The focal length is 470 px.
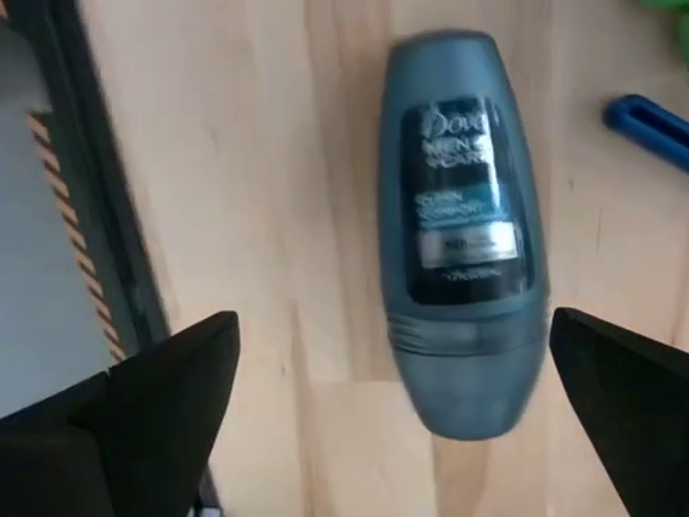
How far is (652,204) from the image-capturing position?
0.450 ft

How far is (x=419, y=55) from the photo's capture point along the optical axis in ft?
0.374

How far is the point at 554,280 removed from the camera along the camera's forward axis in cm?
15.0

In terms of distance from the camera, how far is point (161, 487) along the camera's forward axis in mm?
74

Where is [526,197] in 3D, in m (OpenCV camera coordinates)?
(0.046, -0.015, 0.116)

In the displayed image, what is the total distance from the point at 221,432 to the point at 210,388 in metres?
0.119

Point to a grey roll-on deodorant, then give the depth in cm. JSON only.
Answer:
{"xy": [460, 229], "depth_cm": 11.4}

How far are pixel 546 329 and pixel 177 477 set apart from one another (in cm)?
9.6

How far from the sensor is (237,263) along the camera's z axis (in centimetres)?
16.8

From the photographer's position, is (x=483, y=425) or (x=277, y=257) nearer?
(x=483, y=425)

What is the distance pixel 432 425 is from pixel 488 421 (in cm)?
1.6

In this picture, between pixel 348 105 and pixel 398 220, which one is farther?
pixel 348 105

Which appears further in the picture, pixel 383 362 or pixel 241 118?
pixel 383 362

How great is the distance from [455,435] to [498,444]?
5.8 cm

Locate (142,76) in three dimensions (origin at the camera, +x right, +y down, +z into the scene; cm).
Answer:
(-6.4, -5.8, 15.0)

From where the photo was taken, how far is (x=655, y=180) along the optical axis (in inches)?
5.30

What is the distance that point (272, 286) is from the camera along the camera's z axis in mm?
169

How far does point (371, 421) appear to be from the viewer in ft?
0.597
